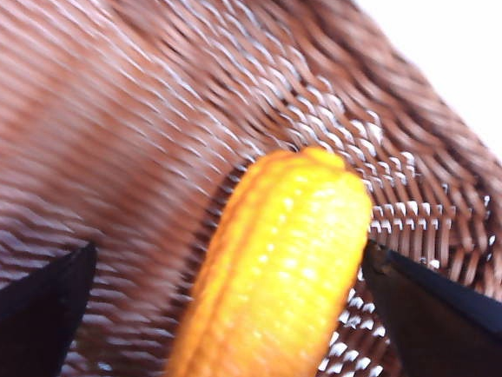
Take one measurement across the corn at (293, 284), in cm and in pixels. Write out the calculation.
Real span ≈ 3.4 cm
Endpoints: (206, 252), (344, 304)
Span in pixels = √((344 - 206)² + (304 - 252)²) = 147 px
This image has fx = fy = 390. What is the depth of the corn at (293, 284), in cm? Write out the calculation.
Distance from the camera = focal length · real span / span in pixels = 390 · 3.4 / 147 = 9.0 cm
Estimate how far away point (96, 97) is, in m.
0.105
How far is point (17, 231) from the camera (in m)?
0.103
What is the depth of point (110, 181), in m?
0.108
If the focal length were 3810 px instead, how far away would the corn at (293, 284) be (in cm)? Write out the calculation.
Distance from the camera = focal length · real span / span in pixels = 3810 · 3.4 / 147 = 88.1 cm
